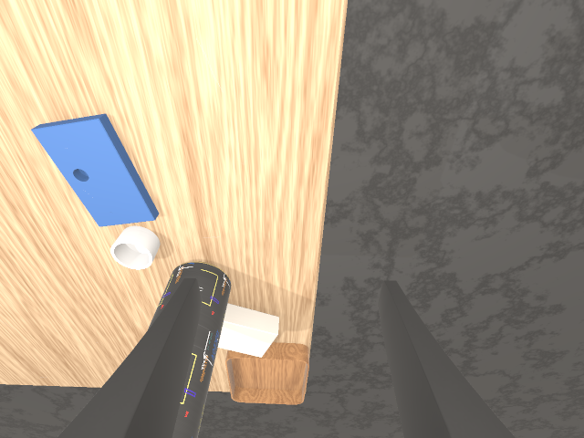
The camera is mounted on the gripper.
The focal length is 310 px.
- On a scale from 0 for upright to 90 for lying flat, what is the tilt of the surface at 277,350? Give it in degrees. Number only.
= 0
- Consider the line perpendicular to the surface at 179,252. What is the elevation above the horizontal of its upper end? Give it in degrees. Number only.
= 90
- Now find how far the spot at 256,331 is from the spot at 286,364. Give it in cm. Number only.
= 10.6
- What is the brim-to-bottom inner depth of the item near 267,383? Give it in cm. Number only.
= 1.7
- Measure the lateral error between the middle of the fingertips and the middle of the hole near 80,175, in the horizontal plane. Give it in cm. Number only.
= 14.2
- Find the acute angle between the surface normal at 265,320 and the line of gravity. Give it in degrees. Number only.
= 90
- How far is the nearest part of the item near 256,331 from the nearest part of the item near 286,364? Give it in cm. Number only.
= 0.5
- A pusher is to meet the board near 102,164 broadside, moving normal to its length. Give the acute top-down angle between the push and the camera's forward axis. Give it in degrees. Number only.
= 81
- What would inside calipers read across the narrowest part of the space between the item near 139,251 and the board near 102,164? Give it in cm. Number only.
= 0.8
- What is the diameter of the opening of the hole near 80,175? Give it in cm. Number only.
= 1.0
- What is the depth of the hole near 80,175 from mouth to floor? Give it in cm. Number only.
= 0.7
